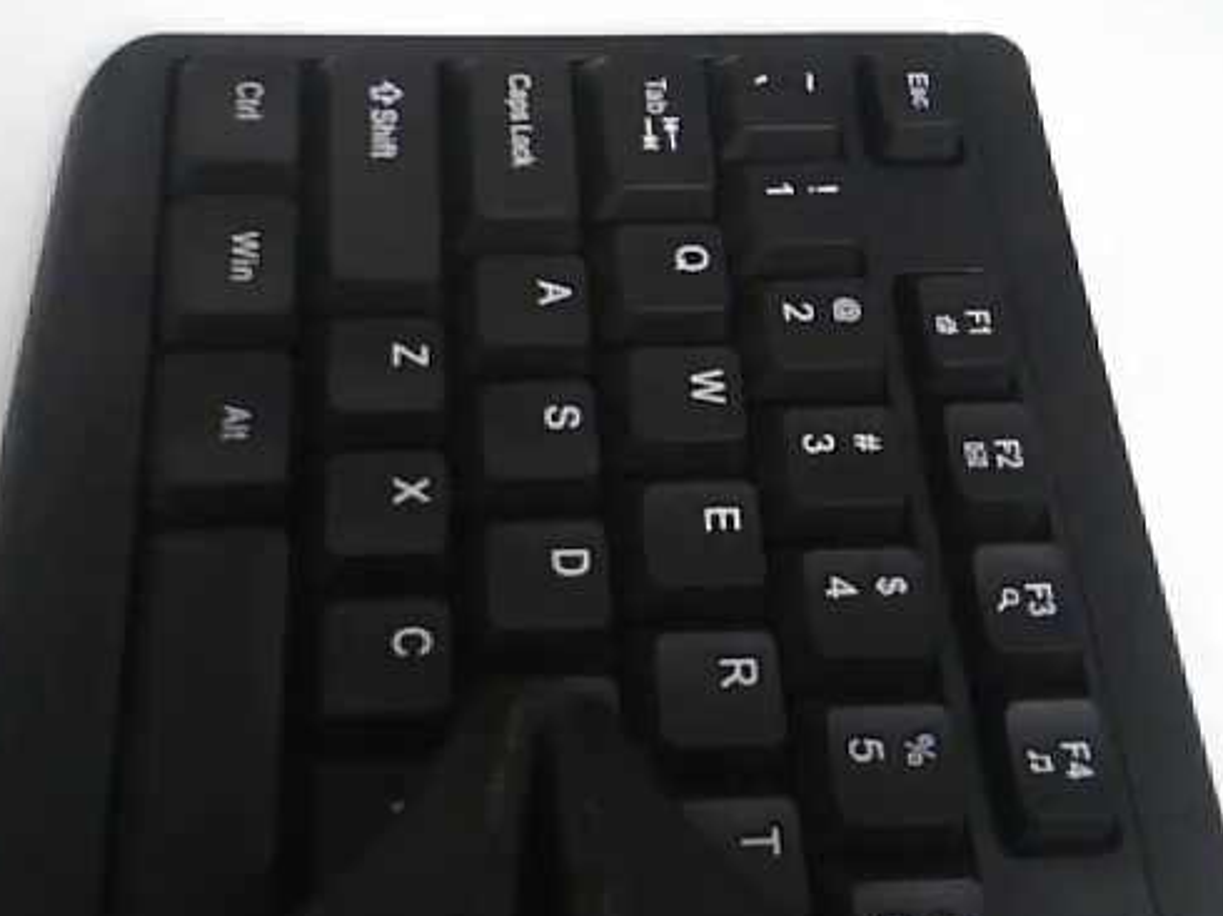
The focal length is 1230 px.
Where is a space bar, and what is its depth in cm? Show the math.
Pixel: (200, 752)
Edges: (120, 770), (279, 780)
Size in the image = sqrt((279 - 120)^2 + (780 - 770)^2) = 159 px
Real size: about 1.8 cm
Distance = focal length * real size / size in the image = 1230 * 1.8 / 159 = 13.9 cm
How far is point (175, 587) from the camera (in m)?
0.142
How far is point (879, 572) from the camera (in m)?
0.146
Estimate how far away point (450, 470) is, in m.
0.151
